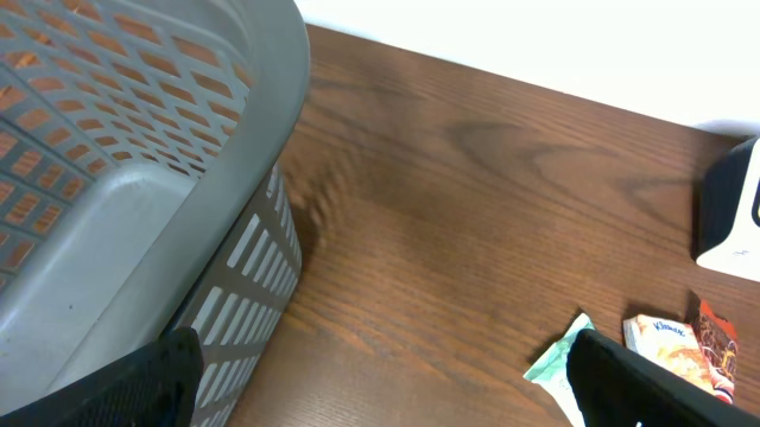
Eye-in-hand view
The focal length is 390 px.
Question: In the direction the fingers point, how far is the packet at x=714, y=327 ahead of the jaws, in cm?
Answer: about 19.7 cm

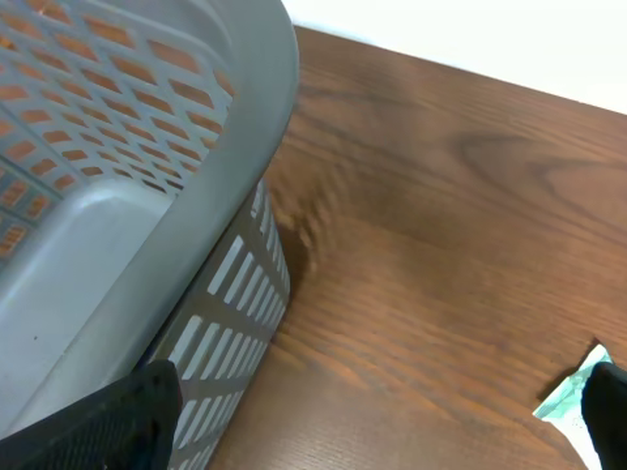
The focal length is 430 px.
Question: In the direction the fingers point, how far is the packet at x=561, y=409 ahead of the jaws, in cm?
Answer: about 18.3 cm

